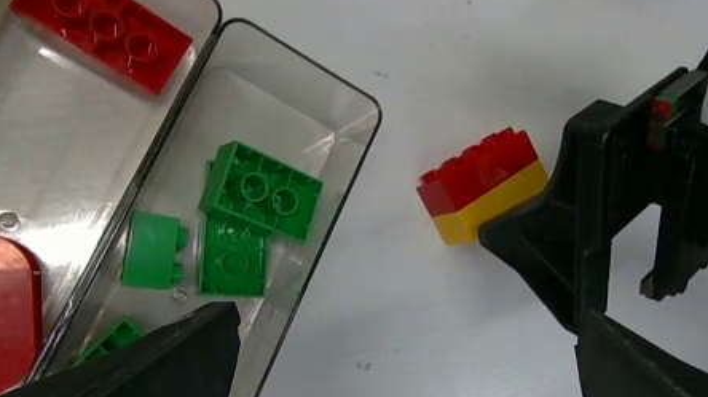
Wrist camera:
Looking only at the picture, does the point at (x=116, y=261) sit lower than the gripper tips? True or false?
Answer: False.
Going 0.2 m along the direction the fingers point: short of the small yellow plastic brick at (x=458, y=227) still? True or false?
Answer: False.
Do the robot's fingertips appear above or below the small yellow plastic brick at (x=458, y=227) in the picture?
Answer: Below.
